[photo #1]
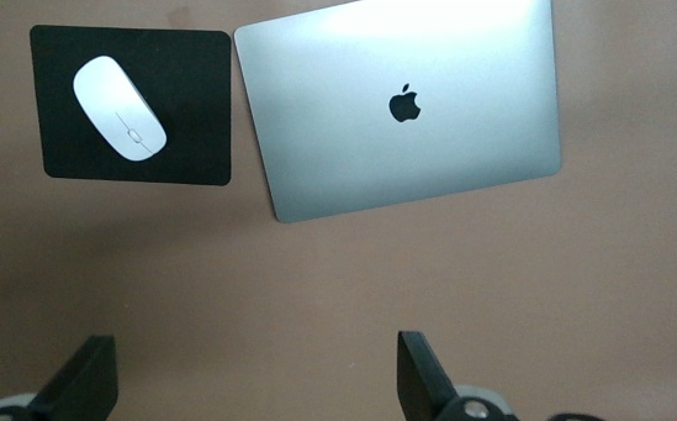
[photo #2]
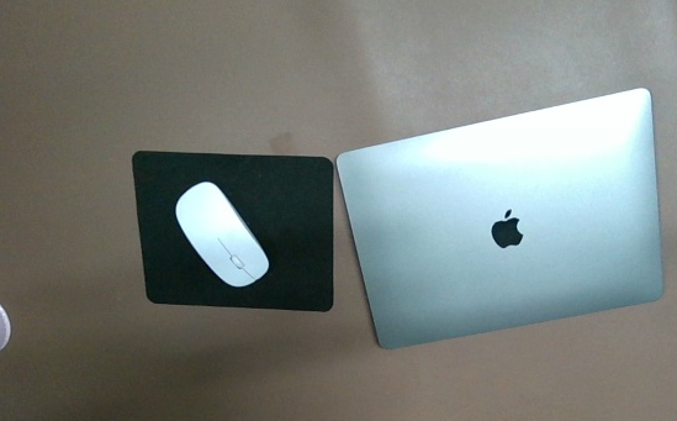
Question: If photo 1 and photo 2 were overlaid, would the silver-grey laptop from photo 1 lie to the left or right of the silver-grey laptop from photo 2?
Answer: left

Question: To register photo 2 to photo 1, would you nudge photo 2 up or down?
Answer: up

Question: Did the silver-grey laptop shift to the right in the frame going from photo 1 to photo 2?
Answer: yes

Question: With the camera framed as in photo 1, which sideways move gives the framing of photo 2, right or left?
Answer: left

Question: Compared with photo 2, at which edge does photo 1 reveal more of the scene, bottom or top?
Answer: bottom

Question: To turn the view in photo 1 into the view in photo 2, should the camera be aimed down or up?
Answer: up

